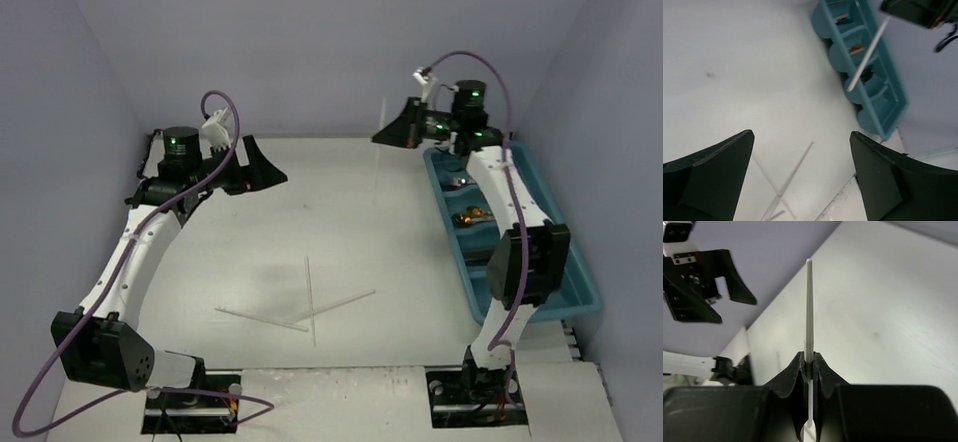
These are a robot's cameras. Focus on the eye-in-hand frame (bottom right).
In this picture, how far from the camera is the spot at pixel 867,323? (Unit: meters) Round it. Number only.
0.47
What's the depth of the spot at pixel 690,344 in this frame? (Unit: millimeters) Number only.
880
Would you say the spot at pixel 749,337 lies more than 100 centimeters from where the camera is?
Nope.
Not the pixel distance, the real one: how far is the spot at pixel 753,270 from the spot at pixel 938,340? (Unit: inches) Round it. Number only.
27
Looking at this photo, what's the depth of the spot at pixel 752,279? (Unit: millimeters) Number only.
786
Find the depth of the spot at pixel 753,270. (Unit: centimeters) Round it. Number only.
76
